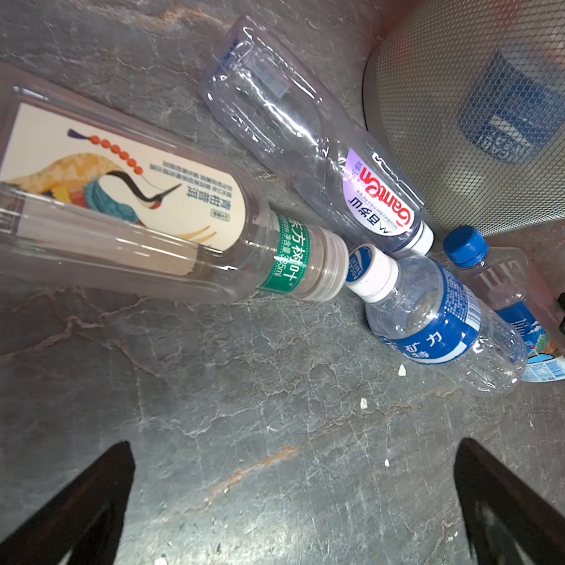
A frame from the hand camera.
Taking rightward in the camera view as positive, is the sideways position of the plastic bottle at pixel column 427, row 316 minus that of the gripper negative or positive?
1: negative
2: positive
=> 2
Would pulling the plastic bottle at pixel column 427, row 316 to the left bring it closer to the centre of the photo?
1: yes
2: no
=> 1
